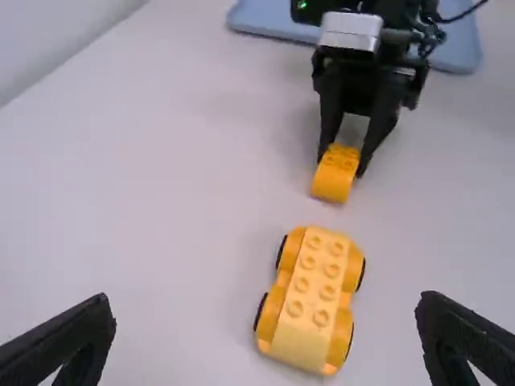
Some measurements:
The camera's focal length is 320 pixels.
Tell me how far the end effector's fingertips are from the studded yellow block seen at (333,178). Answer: 192 millimeters.
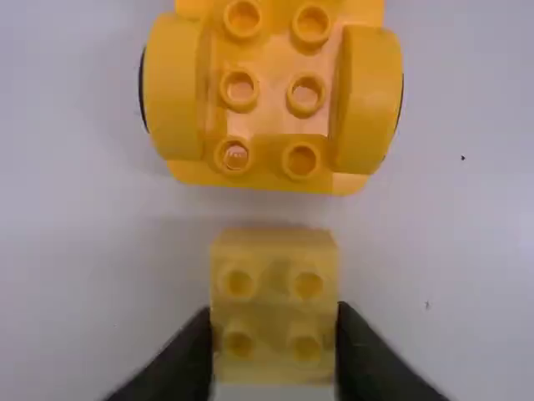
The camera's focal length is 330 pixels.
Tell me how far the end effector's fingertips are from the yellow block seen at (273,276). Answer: 24 millimeters.
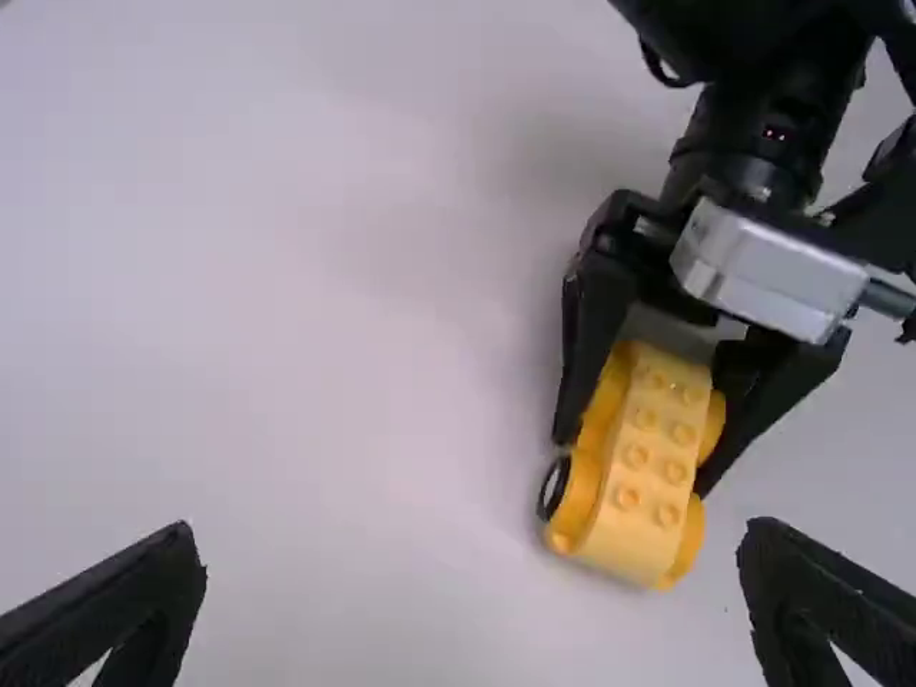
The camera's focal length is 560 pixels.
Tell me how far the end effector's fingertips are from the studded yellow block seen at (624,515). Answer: 124 millimeters.
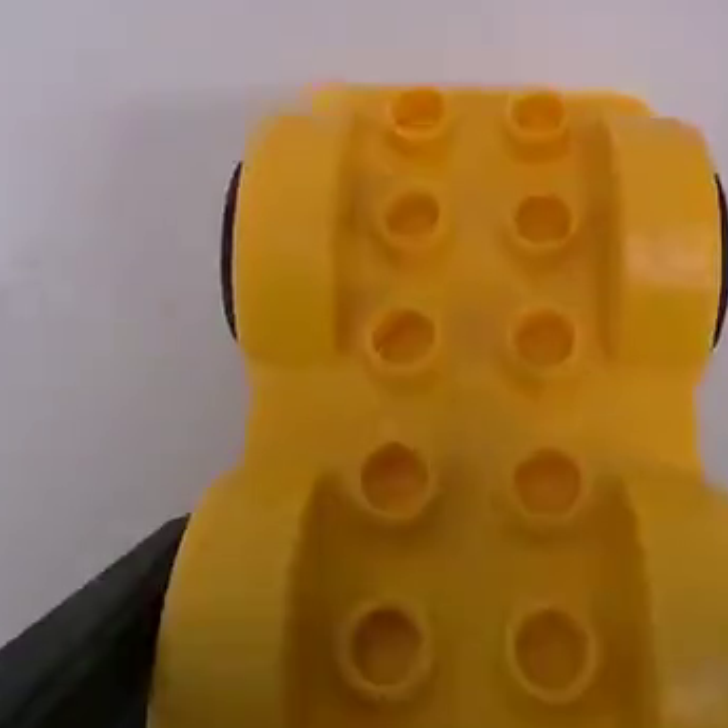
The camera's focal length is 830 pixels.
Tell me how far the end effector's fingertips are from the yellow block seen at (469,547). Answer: 18 millimeters.
